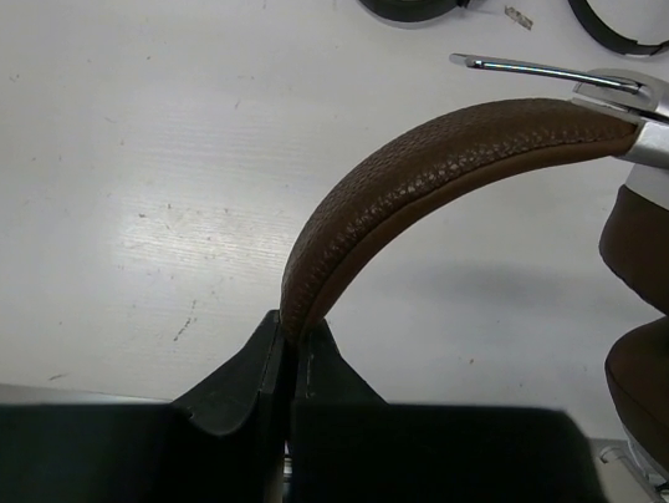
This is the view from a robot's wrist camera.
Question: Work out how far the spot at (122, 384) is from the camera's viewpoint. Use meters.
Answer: Maybe 0.420 meters.

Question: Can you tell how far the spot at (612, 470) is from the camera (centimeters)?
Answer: The spot at (612, 470) sits about 16.6 centimeters away.

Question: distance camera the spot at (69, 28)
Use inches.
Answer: Depth: 17.3 inches.

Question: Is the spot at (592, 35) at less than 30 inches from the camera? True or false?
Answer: true

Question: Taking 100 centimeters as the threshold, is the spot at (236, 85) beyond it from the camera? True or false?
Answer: false

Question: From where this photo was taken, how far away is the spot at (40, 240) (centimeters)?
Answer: 42.3 centimeters.

